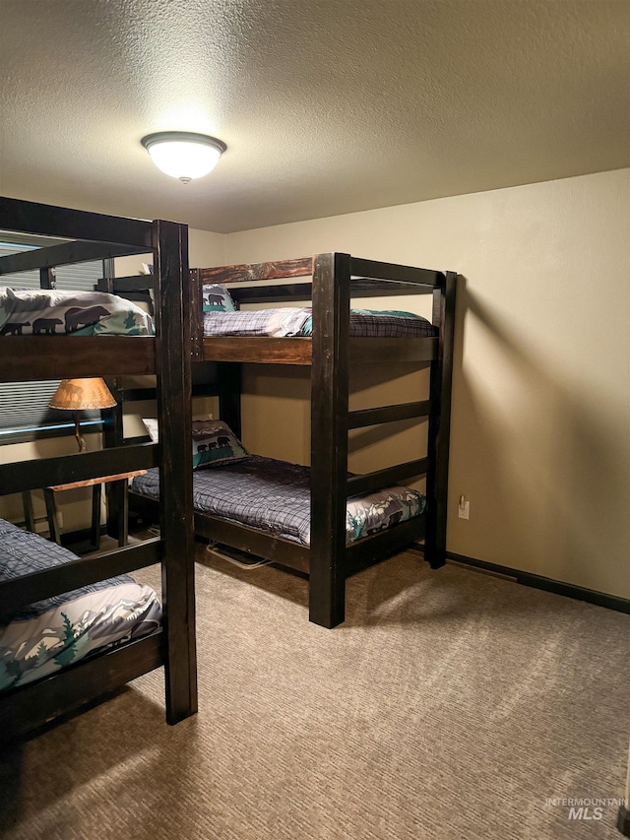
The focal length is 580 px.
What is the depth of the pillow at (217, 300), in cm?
395.3
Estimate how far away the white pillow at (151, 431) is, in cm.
375.6
